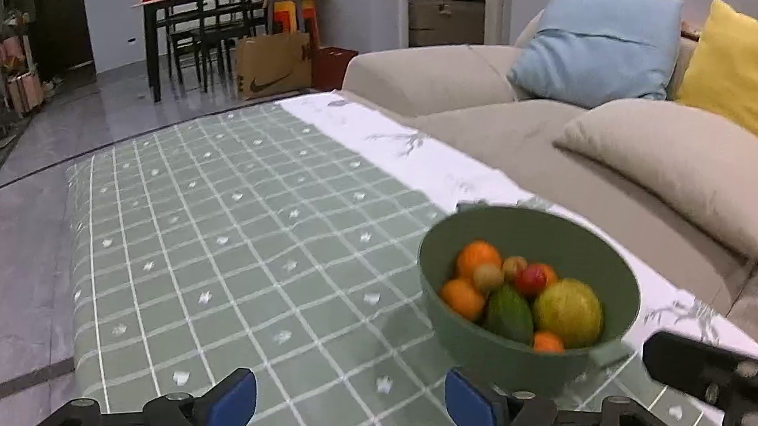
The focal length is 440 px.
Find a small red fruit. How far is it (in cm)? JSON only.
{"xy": [531, 281], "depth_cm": 36.7}
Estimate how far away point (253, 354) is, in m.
0.380
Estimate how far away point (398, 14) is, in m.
2.268
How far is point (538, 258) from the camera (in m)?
0.420
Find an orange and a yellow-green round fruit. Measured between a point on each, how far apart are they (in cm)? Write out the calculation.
Orange: at (479, 252), depth ≈ 39.8 cm
Yellow-green round fruit: at (567, 310), depth ≈ 33.4 cm
Offset across the image ≈ 7.9 cm
Depth offset = 39.8 - 33.4 = 6.4 cm
Straight-line distance = √(offset across the image² + depth offset²) = √(7.9² + 6.4²) = 10.2 cm
